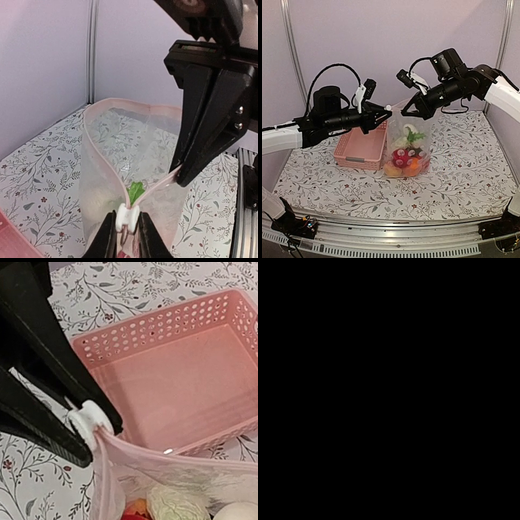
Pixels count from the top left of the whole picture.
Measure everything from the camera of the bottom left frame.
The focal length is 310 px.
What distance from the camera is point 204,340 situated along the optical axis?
1.686ft

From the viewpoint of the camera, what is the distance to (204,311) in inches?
18.89

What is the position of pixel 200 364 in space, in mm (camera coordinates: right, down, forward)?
(116, -44, 493)

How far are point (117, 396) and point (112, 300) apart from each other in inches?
8.27

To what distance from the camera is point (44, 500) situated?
40.5 centimetres

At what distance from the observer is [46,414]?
104 millimetres

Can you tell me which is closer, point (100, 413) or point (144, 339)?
point (100, 413)

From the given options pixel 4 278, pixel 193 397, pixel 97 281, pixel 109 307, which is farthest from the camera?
pixel 97 281

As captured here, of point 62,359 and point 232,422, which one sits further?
point 232,422

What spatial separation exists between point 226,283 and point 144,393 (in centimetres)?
30.5

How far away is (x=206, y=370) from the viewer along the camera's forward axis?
0.49 meters

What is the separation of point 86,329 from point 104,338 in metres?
0.10

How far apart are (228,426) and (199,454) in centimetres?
6.2

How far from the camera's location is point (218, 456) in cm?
42.1

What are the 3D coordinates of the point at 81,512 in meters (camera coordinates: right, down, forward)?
(-0.063, 0.165, 0.394)

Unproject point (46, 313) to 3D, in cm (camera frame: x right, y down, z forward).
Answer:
(-3.0, -2.9, 10.9)

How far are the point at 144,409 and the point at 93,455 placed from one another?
0.35m

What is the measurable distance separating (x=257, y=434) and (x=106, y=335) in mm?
269

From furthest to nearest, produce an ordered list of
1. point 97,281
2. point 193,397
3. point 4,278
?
1. point 97,281
2. point 193,397
3. point 4,278

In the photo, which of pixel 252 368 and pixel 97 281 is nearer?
pixel 252 368

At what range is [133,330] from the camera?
46.8cm

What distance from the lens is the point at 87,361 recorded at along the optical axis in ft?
1.59

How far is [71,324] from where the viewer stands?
556 mm
